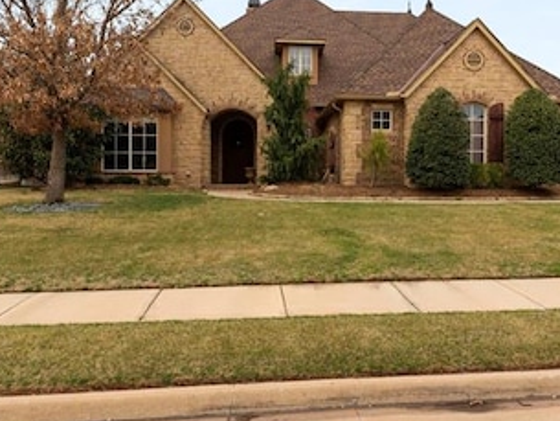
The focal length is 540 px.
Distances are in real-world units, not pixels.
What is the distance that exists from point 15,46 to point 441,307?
1054cm

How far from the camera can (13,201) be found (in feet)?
49.5

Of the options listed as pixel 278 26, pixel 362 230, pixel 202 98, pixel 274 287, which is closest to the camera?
pixel 274 287

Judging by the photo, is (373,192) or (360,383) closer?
(360,383)

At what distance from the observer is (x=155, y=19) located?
13.8 metres

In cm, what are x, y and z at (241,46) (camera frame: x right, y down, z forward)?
(-174, -766, 2516)

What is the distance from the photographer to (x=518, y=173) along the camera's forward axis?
662 inches

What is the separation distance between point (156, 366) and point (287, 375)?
1.05 meters

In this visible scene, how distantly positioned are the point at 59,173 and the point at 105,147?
7558 millimetres

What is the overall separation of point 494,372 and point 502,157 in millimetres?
14739

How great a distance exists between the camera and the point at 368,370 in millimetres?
4387

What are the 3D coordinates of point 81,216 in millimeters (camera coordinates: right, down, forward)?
(-4345, 91, 12445)

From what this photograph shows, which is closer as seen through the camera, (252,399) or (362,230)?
(252,399)

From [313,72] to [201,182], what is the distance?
22.2 ft

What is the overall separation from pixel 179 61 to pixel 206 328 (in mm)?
18810

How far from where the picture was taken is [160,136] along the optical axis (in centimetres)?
2106

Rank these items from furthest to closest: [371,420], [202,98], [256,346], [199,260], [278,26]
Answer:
1. [278,26]
2. [202,98]
3. [199,260]
4. [256,346]
5. [371,420]

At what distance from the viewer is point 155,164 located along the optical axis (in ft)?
69.7

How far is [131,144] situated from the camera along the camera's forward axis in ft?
69.6

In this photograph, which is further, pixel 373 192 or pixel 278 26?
pixel 278 26

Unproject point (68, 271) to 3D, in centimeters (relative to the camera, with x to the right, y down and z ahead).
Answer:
(-296, 84, 803)

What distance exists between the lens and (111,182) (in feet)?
68.3

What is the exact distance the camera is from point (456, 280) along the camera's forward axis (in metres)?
7.41
